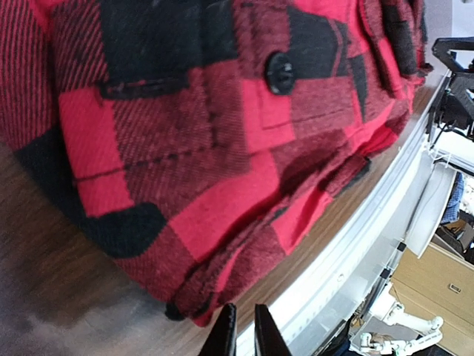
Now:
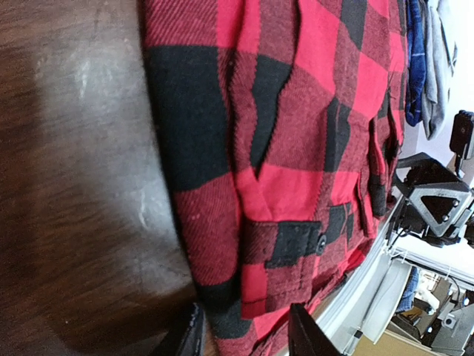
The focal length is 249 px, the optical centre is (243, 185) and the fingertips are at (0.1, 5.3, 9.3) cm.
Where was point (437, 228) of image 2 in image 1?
out of view
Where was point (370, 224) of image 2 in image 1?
[397, 84]
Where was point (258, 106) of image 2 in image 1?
out of view
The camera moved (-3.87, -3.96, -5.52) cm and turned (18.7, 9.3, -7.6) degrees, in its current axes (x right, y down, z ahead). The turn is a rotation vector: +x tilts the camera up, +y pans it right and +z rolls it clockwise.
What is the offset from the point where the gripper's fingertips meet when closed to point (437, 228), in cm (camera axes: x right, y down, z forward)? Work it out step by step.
In image 1: out of view, so can't triangulate
Depth by eye ≈ 22.4 cm
Right of the camera ≈ 22.3 cm
Down from the camera ≈ 4.9 cm
From the fingertips = (right, down, depth) − fingertips = (22.3, 4.9, 22.4) − (0.1, 5.3, 9.3) = (22.2, -0.4, 13.1) cm
If I closed now, would that point be between the fingertips? no
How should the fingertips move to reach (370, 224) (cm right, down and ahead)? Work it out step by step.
In image 1: (397, 84)
Lens distortion: too large to triangulate
Depth by eye ≈ 18.8 cm
Right of the camera ≈ 10.6 cm
Down from the camera ≈ 3.2 cm
From the fingertips = (right, down, depth) − fingertips = (10.6, 3.2, 18.8) − (0.1, 5.3, 9.3) = (10.5, -2.1, 9.5) cm
If I closed now, would that point be between the fingertips? no
